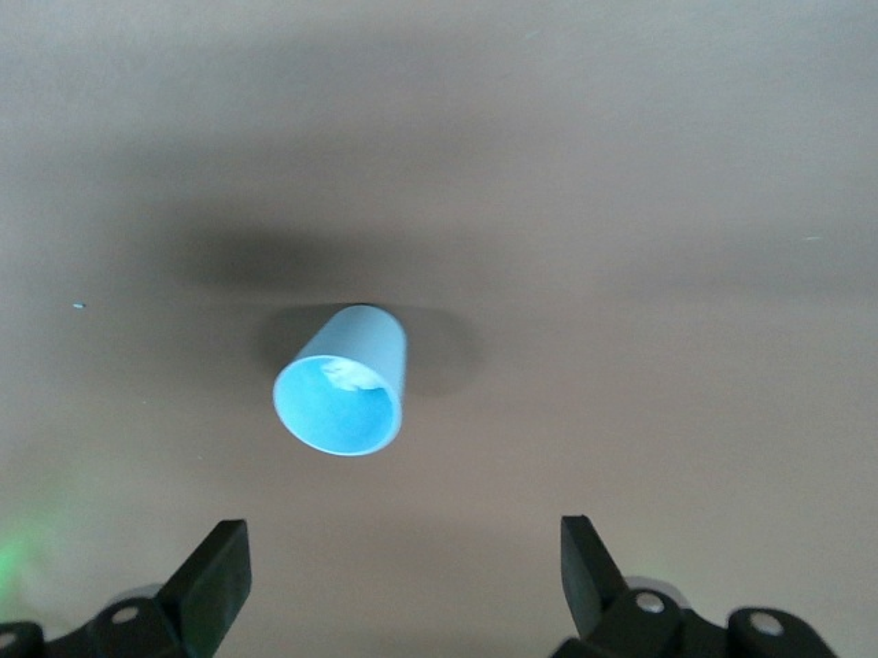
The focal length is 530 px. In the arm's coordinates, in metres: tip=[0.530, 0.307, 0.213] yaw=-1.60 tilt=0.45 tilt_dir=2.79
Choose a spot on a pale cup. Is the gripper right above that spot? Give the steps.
Pale cup: at (345, 381)
Where the gripper would land: (470, 255)
Error right in the image ≈ -0.082 m
Error up in the image ≈ -0.080 m
Image right, in the arm's axes = (cos(yaw), sin(yaw)) = (cos(-1.60), sin(-1.60)) = (-0.029, -1.000)
Image up, in the arm's axes = (-sin(yaw), cos(yaw)) = (1.000, -0.029)
Move = error right × image right + error up × image up = -0.082 × (-0.029, -1.000) + (-0.080) × (1.000, -0.029) = (-0.078, 0.084) m
Target = tip + move = (0.530, 0.307) + (-0.078, 0.084) = (0.452, 0.391) m
Length of the move = √((-0.078)² + 0.084²) = 0.115 m
Lined up (within 0.02 m)? 0.115 ≥ 0.02, so no
